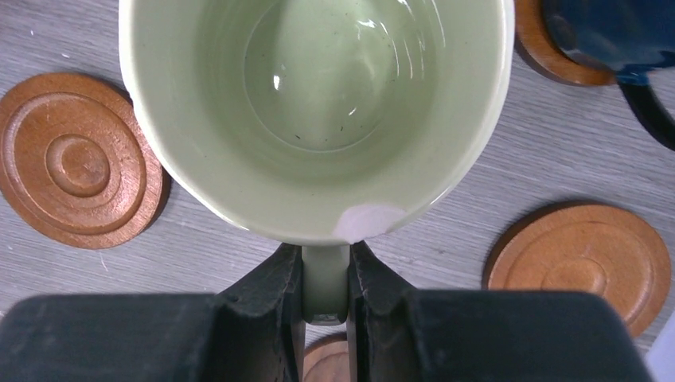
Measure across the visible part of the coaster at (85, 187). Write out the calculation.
Real span ≈ 10.9 cm
Edge pixels: (30, 78), (115, 245)
Span in the image = √((115 − 30)² + (245 − 78)²) = 187 px
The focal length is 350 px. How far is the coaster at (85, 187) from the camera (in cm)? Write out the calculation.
Distance from the camera = focal length × real span ÷ span in the image = 350 × 10.9 ÷ 187 = 20.4 cm
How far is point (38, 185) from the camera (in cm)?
21.5
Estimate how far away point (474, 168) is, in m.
0.209
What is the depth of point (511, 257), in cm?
21.1
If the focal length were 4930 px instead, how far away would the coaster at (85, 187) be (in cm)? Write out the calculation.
Distance from the camera = focal length × real span ÷ span in the image = 4930 × 10.9 ÷ 187 = 287.4 cm
